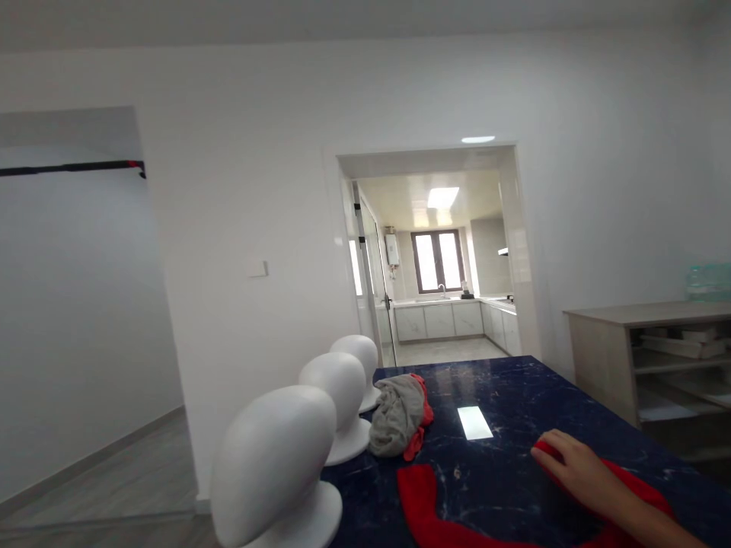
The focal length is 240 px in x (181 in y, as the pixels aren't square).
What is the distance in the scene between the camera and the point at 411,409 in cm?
64.3

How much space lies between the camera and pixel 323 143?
3.653 feet

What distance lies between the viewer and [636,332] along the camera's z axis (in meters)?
0.897

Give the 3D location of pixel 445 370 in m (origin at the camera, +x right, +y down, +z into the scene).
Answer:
(0.347, 0.557, 0.975)

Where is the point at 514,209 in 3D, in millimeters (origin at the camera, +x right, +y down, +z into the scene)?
(737, -432, 1069)

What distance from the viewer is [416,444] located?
1.771 feet

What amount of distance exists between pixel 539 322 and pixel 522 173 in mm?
947

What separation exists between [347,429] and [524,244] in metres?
1.133

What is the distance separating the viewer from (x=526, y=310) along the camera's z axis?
1.096 m

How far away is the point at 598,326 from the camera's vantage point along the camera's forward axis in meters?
0.758

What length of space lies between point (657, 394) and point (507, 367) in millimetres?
723

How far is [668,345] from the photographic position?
724 millimetres

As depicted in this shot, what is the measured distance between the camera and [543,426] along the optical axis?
0.502 meters

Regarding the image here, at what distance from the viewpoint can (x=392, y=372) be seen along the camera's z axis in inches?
45.51

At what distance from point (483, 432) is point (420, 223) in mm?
4257

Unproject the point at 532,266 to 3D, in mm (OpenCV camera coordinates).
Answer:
(782, -53, 986)
